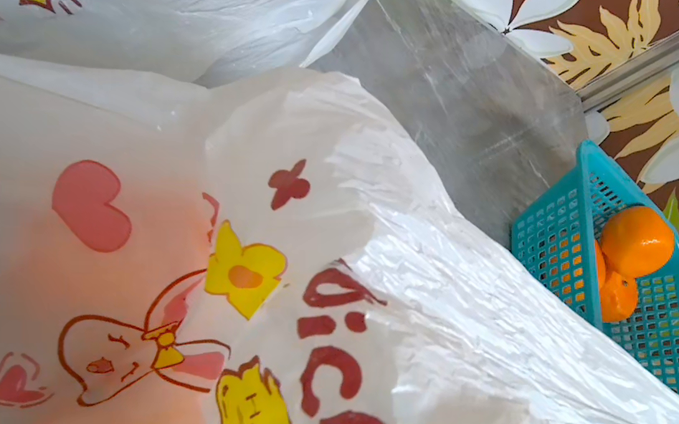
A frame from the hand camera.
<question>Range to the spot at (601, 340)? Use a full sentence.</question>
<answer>In this image, the depth of the spot at (601, 340) is roughly 0.153m.</answer>
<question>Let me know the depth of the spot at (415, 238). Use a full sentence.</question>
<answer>The spot at (415, 238) sits 0.126m from the camera.</answer>
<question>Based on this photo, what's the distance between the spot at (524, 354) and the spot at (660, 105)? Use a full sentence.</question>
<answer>Taking depth into account, the spot at (524, 354) and the spot at (660, 105) are 0.730m apart.</answer>
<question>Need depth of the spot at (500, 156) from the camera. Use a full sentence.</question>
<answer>From the viewpoint of this photo, the spot at (500, 156) is 0.525m away.</answer>
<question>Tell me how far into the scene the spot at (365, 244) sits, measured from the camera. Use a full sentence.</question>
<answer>Relative to the camera, the spot at (365, 244) sits at a depth of 0.123m.</answer>
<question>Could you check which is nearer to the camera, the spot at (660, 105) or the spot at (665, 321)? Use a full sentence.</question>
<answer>Of the spot at (660, 105) and the spot at (665, 321), the shallower in depth is the spot at (665, 321).</answer>
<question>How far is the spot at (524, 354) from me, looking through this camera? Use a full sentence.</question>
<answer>Seen from the camera, the spot at (524, 354) lies at a depth of 0.135m.</answer>
